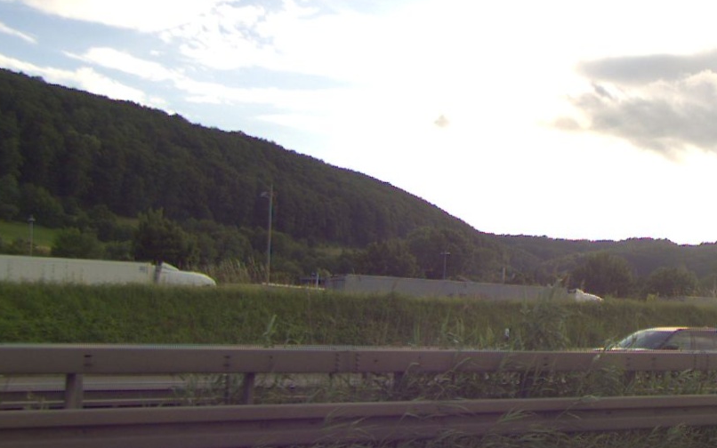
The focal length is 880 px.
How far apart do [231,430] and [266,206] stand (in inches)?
1275

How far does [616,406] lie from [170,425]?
4.18 meters

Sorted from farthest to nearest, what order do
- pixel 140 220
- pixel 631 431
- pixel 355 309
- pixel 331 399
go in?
pixel 140 220 → pixel 355 309 → pixel 631 431 → pixel 331 399

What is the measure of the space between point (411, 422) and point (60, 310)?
69.9ft

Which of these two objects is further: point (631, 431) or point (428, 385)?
point (631, 431)

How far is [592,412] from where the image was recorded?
793 cm

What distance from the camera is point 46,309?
26116mm

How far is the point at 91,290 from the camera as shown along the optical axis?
89.7ft

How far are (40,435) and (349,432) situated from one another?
2.20 m

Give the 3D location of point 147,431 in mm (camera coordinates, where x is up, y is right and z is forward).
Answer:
(-1435, -1499, 6373)

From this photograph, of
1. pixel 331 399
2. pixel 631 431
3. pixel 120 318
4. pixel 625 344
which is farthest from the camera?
pixel 120 318

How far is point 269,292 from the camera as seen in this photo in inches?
1181

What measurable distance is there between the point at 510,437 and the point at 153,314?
2149cm

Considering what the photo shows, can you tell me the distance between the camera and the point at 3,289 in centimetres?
2657

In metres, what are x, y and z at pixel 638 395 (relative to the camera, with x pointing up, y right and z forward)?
(-1.59, 2.72, 8.16)

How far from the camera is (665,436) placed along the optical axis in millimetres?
8156

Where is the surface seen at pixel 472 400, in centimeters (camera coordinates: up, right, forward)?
(-147, 99, 742)

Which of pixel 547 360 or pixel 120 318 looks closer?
pixel 547 360

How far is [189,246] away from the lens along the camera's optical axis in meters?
75.7

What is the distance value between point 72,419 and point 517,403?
364 cm

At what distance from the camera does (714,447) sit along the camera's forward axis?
8.49 meters

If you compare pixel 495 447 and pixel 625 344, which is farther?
pixel 625 344

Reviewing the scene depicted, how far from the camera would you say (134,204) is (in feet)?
248
